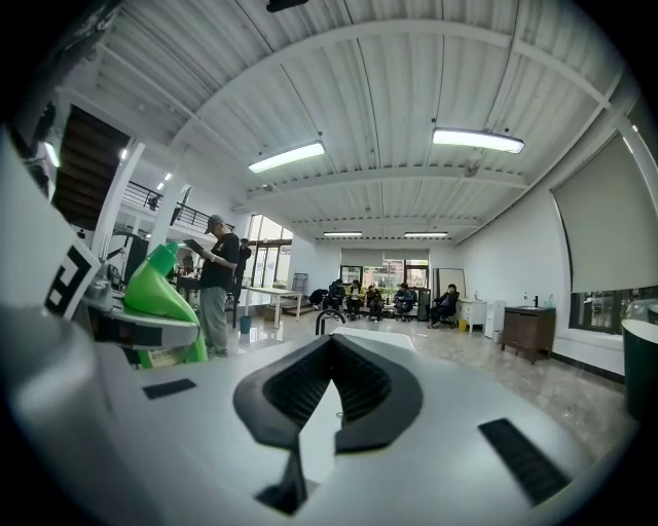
[request] Distance of pixel column 258, row 137 from the lens?
A. 6.8 m B. 3.5 m C. 0.9 m D. 1.8 m
[reply] D.
[request] How far off is pixel column 376, row 305 from whoever took this picture?
A. 43.2 m B. 20.7 m C. 4.7 m D. 9.9 m
[reply] C.
[request] Depth of pixel column 391, row 177 minus depth of pixel column 335, row 122?
A. 0.6 m B. 1.2 m
[reply] A.
[request] What is the depth value of pixel column 327, row 280?
A. 4.1 m B. 2.9 m C. 2.1 m D. 5.8 m
[reply] D.
[request] How far away from the viewer does pixel column 231, row 161 sit?
A. 2.3 m B. 1.1 m
[reply] A.
[request] From the camera's point of view, is pixel column 439, row 132 more than 0.57 m away?
A. No B. Yes
[reply] B.
[request] So how far is pixel column 439, row 132 from pixel column 258, row 137?
A. 4.3 m B. 7.9 m C. 14.5 m D. 2.4 m
[reply] D.
